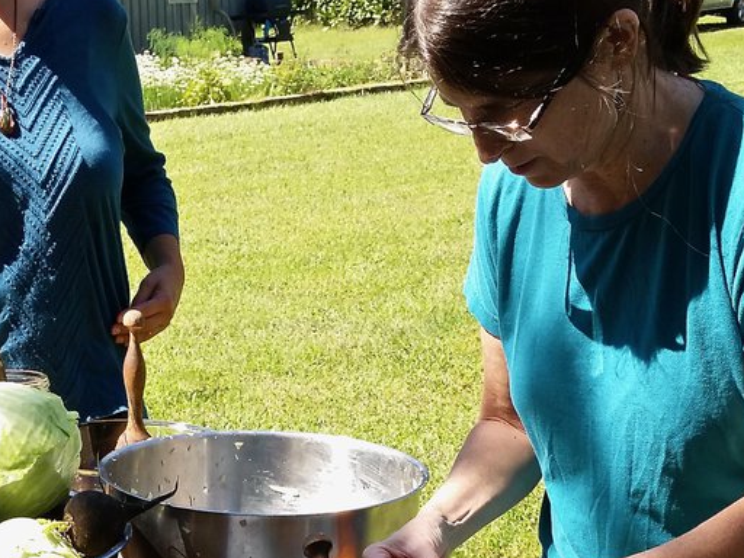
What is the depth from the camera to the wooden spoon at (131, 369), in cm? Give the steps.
Opposite edges: (137, 309), (133, 443)
Actual span across the view ≈ 24.9 cm
Apparent span = √((137 - 133)² + (443 - 309)²) = 134 px
Focal length ≈ 1560 px
Distance = focal length × actual span / apparent span = 1560 × 24.9 / 134 = 289.9 cm
